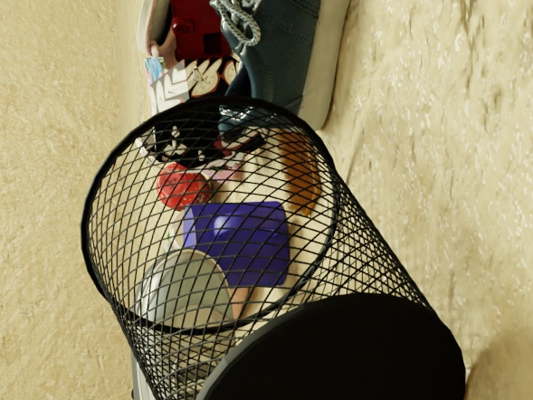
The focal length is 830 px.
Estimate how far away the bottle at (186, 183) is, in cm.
105.6
